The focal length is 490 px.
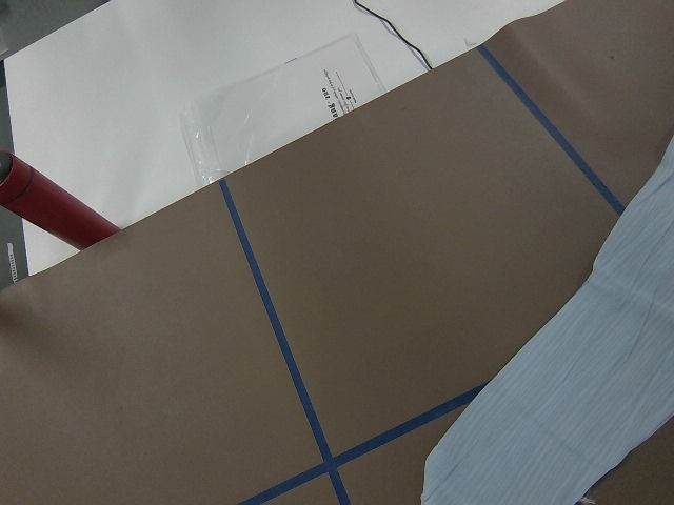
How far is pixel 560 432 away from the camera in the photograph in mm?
466

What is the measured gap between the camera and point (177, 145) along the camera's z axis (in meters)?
0.87

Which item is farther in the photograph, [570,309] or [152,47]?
[152,47]

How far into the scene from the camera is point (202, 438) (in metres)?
0.55

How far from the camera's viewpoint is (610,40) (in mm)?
630

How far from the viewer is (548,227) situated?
1.805ft

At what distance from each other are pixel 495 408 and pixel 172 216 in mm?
476

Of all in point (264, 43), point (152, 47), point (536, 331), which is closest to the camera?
point (536, 331)

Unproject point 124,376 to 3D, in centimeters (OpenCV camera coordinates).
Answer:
(-25.9, 14.7, 59.6)

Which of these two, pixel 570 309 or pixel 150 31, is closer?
pixel 570 309

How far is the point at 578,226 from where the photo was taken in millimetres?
543

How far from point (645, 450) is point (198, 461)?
0.45m

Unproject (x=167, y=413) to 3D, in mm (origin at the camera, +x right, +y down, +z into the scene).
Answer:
(-196, 183, 565)

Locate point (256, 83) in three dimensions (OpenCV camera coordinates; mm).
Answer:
(-147, -312, 887)

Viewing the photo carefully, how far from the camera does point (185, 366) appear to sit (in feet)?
1.91

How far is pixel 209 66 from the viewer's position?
932 mm

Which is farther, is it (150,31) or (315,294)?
(150,31)

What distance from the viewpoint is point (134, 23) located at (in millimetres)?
1035

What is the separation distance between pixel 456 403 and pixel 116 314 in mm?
436

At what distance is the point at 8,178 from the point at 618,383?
695mm

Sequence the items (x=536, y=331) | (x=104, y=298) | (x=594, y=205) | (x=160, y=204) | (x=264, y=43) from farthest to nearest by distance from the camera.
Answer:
(x=264, y=43) > (x=160, y=204) > (x=104, y=298) > (x=594, y=205) > (x=536, y=331)

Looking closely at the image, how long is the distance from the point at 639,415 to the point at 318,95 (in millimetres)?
655

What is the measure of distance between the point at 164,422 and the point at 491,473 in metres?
0.36
